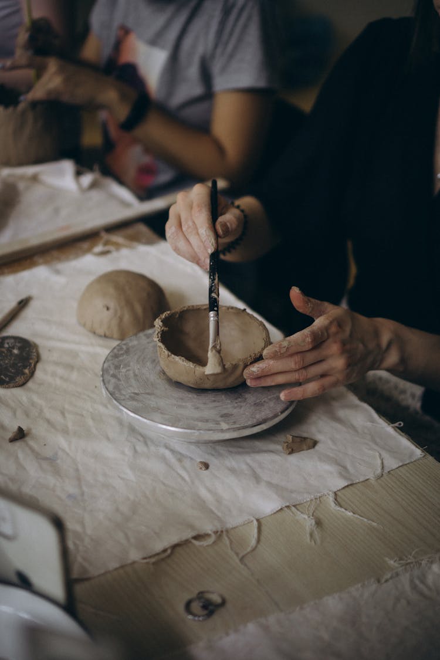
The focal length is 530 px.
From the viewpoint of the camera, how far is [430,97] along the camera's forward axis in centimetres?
104

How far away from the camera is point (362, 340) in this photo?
80 cm

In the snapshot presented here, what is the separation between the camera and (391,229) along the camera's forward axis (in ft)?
3.49

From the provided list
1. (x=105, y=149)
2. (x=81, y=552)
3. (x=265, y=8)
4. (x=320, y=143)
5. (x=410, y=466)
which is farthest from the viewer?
(x=105, y=149)

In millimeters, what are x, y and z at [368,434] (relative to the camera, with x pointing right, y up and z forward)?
(219, -155, 783)

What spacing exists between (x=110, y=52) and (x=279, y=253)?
3.22 feet

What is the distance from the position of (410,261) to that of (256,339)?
437 millimetres

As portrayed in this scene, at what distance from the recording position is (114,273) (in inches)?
39.7

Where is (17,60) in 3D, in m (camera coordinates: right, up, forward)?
(-0.56, 0.75, 1.47)

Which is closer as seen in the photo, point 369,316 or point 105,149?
point 369,316

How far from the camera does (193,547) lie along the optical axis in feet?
2.01

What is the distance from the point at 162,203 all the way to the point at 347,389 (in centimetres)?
79

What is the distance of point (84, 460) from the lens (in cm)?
71

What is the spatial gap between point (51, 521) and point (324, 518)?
1.20 ft

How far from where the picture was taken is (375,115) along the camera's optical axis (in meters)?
1.10

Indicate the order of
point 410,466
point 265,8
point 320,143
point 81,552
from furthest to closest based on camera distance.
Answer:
1. point 265,8
2. point 320,143
3. point 410,466
4. point 81,552

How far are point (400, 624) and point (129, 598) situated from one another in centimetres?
28

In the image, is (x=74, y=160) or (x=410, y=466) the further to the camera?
(x=74, y=160)

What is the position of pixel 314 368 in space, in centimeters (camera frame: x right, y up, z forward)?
(14, -5, 76)

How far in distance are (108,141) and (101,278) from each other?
1.06 m

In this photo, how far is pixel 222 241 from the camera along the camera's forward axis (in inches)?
42.6

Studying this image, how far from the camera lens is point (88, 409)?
80 cm

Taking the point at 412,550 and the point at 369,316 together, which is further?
the point at 369,316
